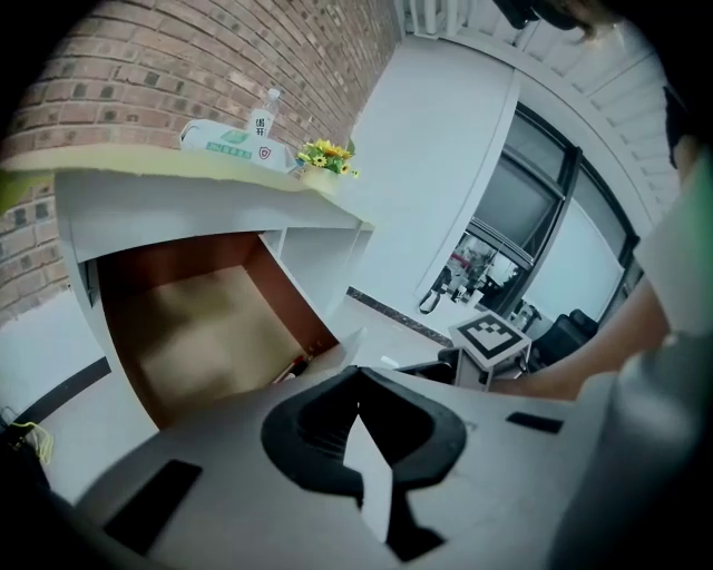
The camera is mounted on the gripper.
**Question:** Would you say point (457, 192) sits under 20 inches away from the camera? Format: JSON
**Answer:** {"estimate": false}

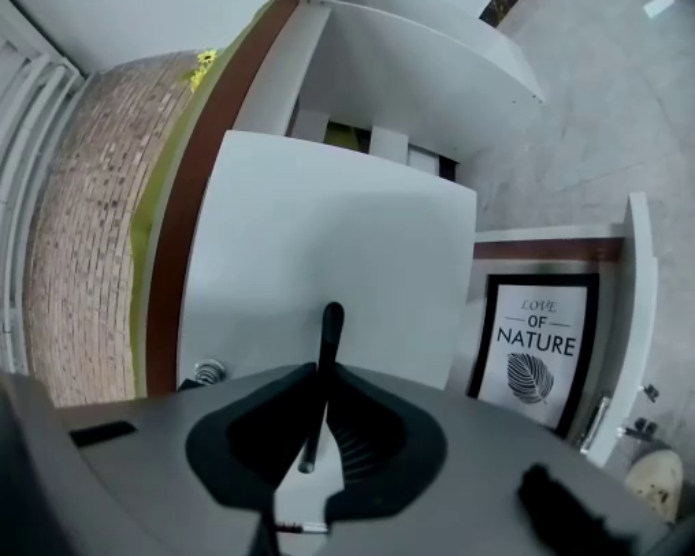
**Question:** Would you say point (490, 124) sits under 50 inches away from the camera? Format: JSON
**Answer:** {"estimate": true}

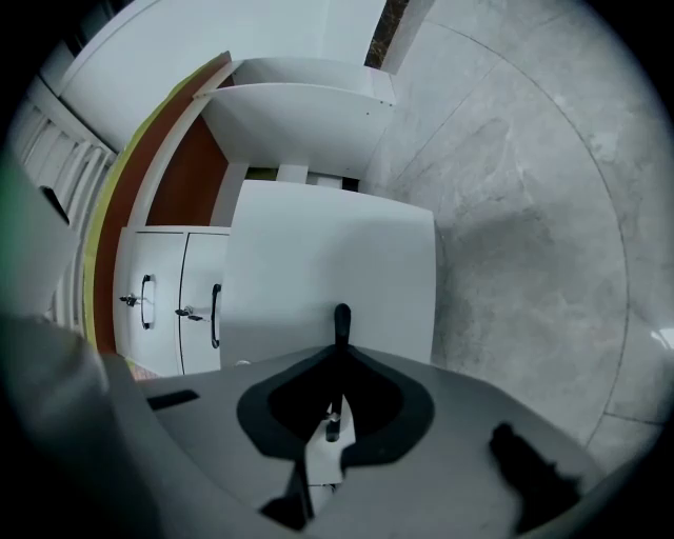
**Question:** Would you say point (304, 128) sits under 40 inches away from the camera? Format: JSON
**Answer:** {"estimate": true}

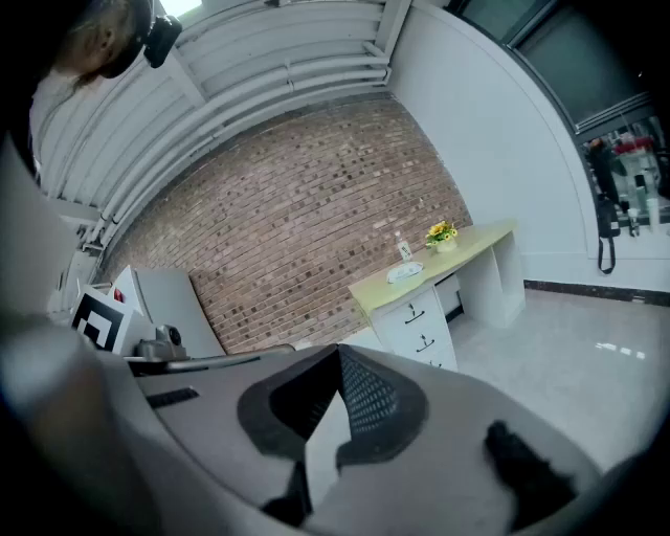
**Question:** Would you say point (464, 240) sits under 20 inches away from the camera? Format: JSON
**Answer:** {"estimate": false}

